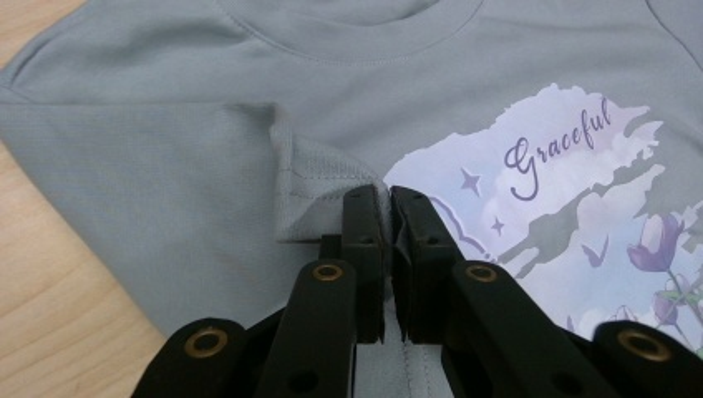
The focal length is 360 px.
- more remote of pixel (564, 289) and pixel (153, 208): pixel (564, 289)
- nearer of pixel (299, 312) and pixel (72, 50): pixel (299, 312)
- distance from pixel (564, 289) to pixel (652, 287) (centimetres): 5.8
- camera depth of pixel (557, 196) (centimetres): 19.0
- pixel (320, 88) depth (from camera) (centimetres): 16.8
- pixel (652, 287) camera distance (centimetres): 19.5
